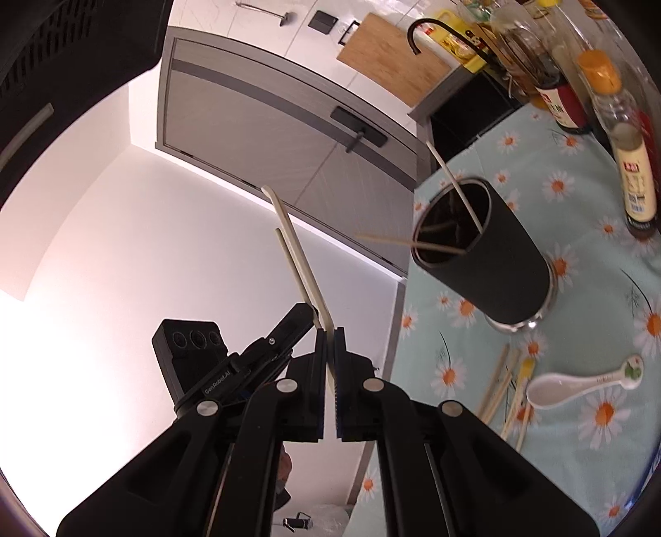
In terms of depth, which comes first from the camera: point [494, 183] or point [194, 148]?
Point [494, 183].
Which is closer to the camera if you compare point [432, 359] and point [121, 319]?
Point [432, 359].
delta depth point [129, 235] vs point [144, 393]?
174 millimeters.
